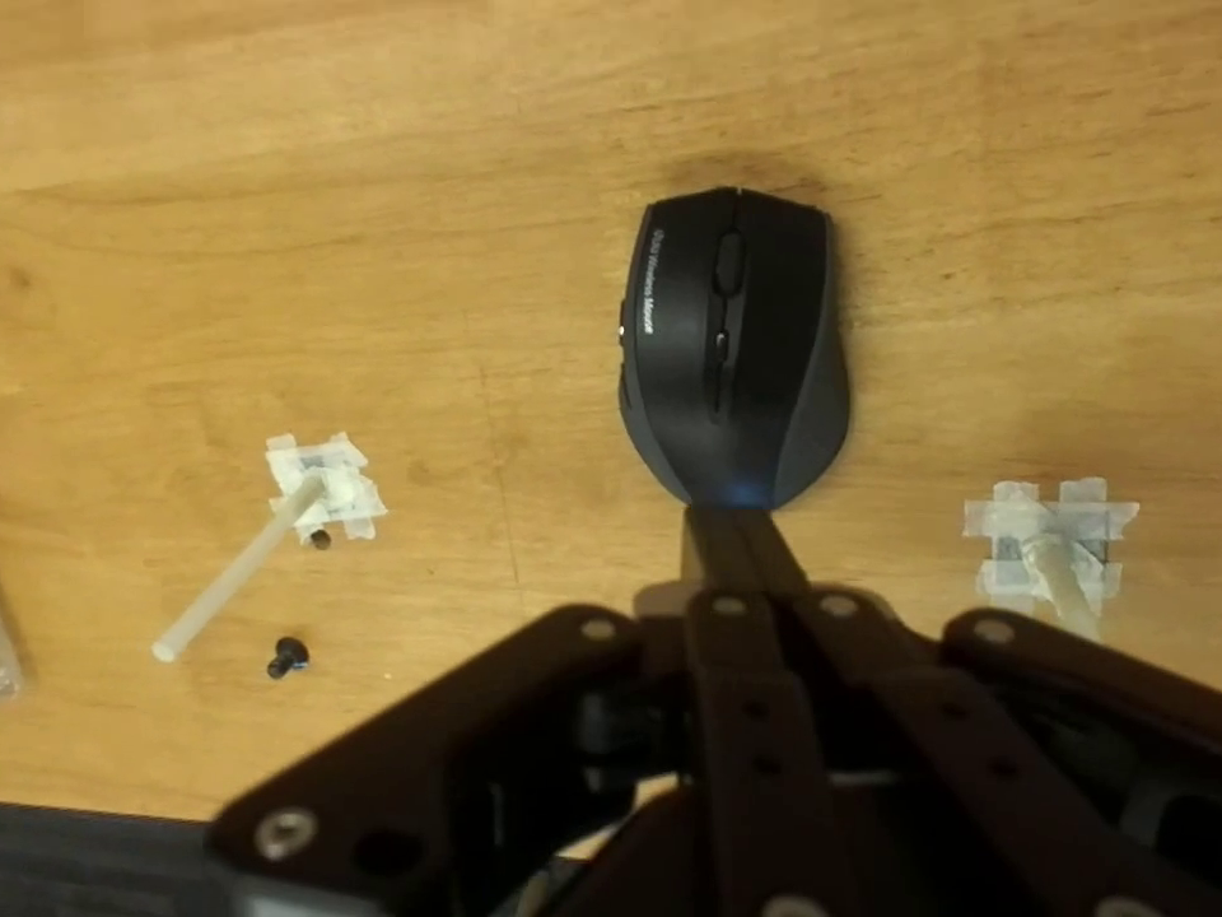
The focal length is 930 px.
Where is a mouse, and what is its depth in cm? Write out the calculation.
Position in the image: (732, 319)
Edges: (623, 351), (843, 347)
Apparent size = sqrt((843 - 623)^2 + (351 - 347)^2) = 220 px
Real size ≈ 6.5 cm
Depth = focal length * real size / apparent size = 930 * 6.5 / 220 = 27.5 cm
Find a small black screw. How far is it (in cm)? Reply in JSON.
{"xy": [290, 657], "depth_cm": 39.7}
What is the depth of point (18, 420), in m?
0.40
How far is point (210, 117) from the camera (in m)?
0.32
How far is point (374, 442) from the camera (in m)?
0.35
